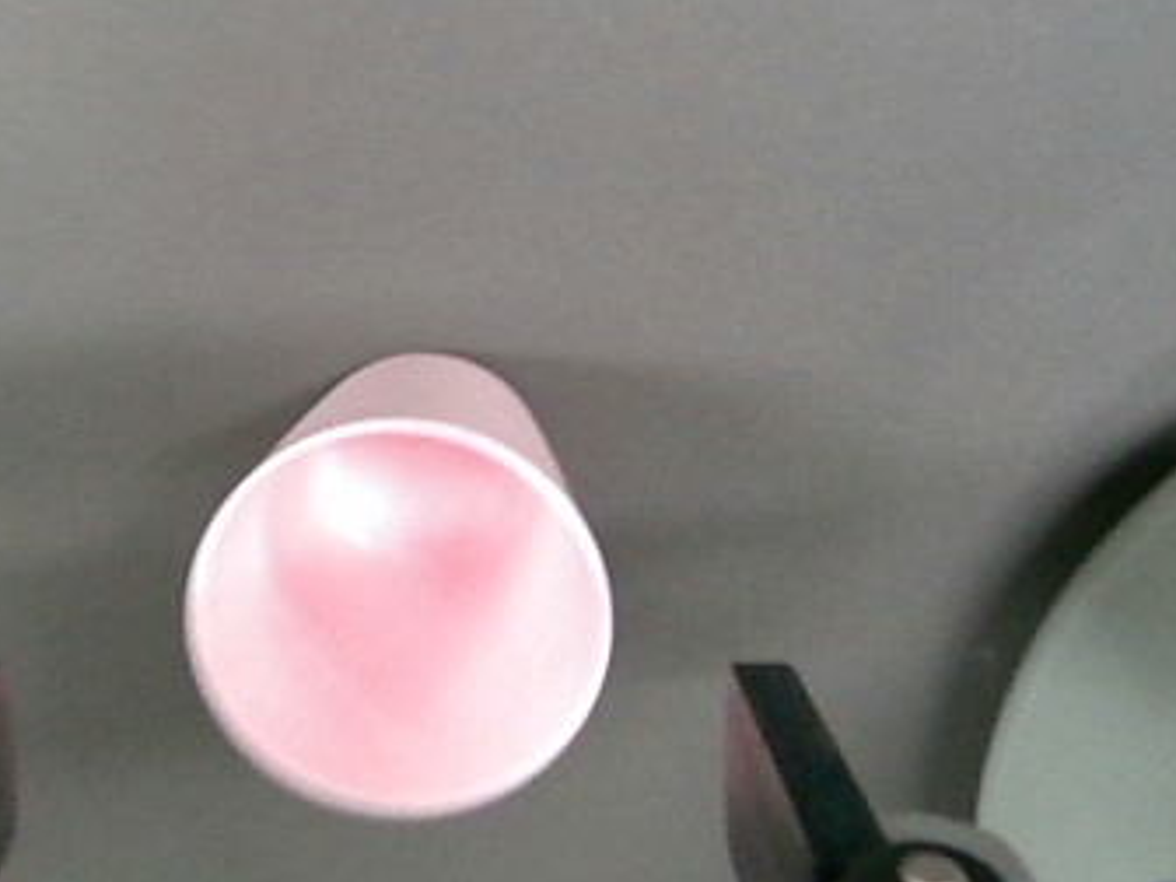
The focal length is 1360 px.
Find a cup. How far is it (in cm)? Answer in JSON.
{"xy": [446, 558], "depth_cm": 31.4}
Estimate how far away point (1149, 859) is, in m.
0.246
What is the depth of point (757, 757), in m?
0.132
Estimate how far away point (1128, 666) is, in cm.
26.9
